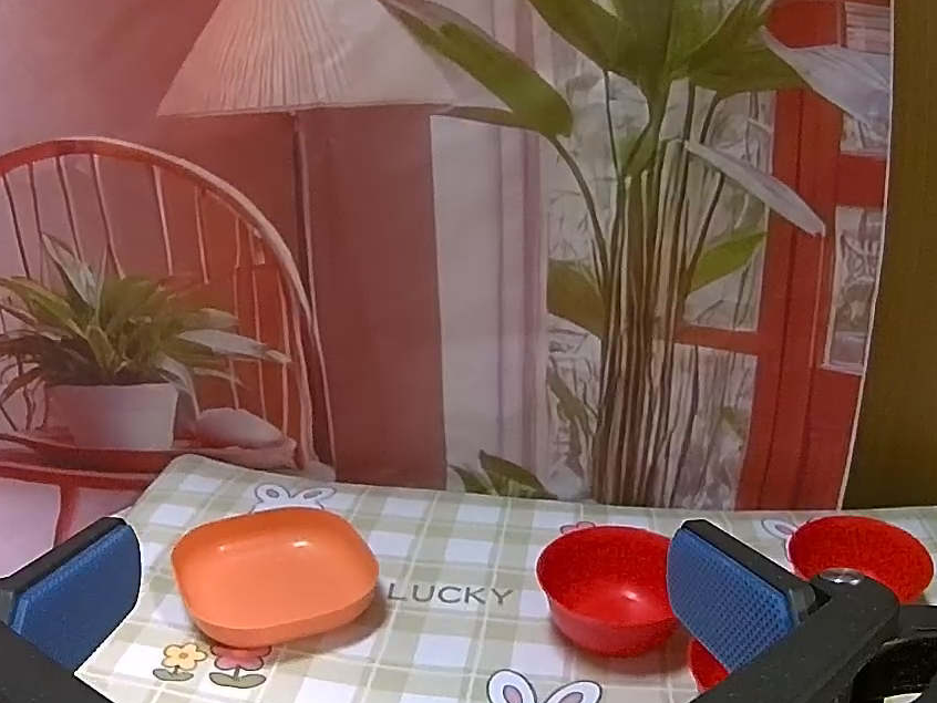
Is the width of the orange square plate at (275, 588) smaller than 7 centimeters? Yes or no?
No
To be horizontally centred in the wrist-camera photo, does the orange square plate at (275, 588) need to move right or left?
Right
